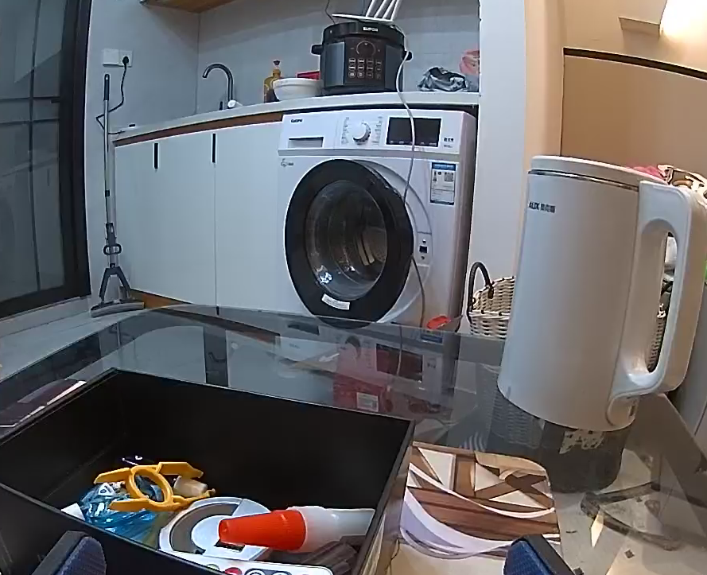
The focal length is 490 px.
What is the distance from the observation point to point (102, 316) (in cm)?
212.1

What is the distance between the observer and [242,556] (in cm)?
18.4

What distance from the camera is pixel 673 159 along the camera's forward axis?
135.0cm

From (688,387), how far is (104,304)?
2.396 m

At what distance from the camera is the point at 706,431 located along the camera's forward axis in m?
0.762

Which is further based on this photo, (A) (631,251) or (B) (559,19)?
(B) (559,19)

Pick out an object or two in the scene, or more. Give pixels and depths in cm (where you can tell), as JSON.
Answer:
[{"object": "blue crinkled packet", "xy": [112, 517], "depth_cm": 19.1}, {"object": "white electric kettle", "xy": [597, 290], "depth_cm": 36.2}, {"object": "yellow clip", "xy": [148, 485]}, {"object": "orange cap", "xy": [283, 529], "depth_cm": 18.5}]

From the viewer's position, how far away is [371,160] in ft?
4.343

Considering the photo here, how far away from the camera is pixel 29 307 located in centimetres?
196.6

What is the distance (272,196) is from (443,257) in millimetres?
668

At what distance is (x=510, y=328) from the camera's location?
45.1 cm

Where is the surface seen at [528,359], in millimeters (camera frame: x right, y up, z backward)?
(157, -58, -415)

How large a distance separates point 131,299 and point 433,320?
1.628 m

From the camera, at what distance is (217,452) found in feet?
0.800

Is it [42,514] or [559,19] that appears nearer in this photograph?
[42,514]

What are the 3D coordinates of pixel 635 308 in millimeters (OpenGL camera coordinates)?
(231, -5, -354)

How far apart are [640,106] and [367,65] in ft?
3.031

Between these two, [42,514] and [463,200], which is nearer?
[42,514]
